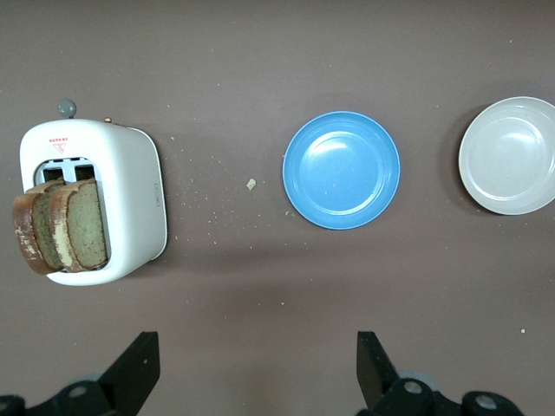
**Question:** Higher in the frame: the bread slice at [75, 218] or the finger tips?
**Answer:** the bread slice at [75, 218]

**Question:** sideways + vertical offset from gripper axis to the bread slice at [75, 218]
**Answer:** left by 229 millimetres; up by 34 millimetres

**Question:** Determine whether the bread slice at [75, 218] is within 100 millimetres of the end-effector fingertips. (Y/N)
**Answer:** N

